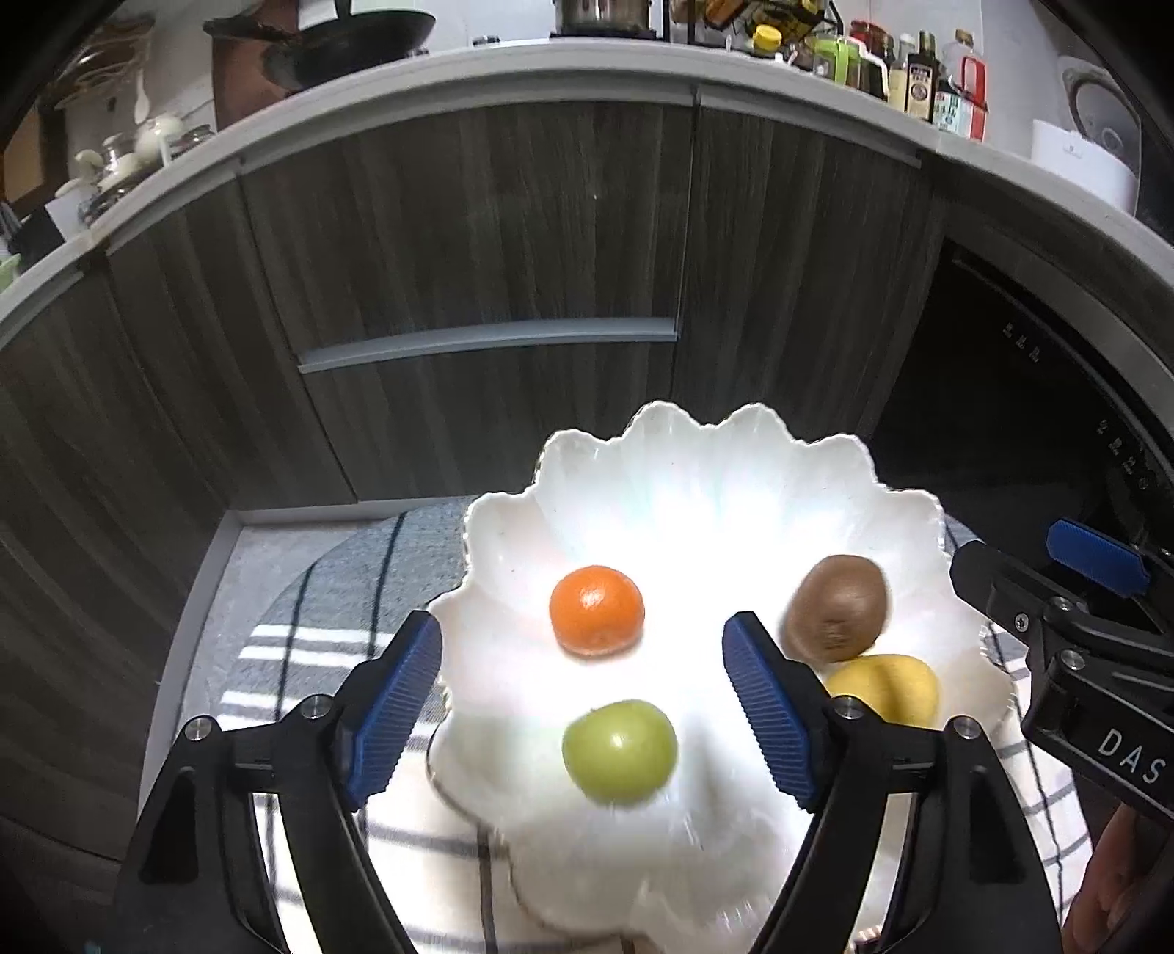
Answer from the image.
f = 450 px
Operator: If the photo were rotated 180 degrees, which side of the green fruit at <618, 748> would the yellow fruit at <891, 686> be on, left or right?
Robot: left
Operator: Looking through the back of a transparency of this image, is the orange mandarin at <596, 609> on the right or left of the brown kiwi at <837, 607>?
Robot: right
